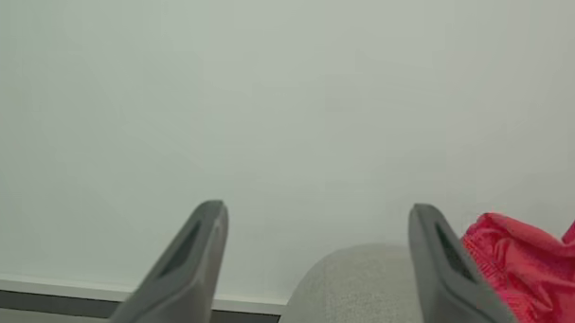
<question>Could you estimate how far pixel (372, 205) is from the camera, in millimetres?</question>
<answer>728 mm, roughly.</answer>
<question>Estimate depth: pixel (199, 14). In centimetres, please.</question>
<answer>64 cm from the camera.</answer>
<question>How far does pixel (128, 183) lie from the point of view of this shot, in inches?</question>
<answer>Close to 29 in.</answer>
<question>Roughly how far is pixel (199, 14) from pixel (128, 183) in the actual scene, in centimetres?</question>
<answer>roughly 28 cm</answer>
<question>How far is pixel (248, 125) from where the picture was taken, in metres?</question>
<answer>0.69 m or so.</answer>
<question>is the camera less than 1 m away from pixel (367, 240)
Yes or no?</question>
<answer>yes</answer>
